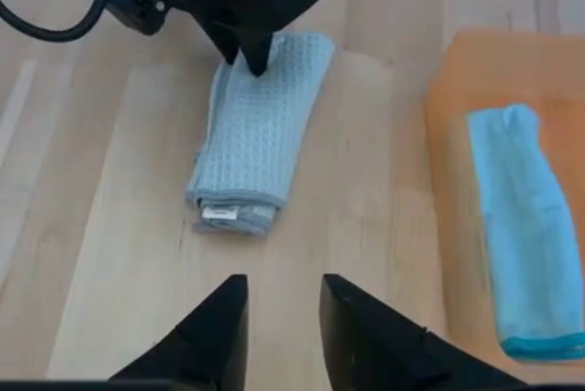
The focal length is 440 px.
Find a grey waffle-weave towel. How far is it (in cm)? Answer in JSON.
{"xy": [238, 190], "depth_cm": 32.3}
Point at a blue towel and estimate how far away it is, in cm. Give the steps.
Pixel: (535, 264)
Edges: (512, 106), (547, 358)
Apparent size = sqrt((547 - 512)**2 + (358 - 106)**2) = 254 px
True size ~ 19.8 cm
Distance = focal length * true size / apparent size = 440 * 19.8 / 254 = 34.3 cm
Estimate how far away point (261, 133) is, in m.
0.34
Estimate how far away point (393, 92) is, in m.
0.40
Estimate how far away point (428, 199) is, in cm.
37.0
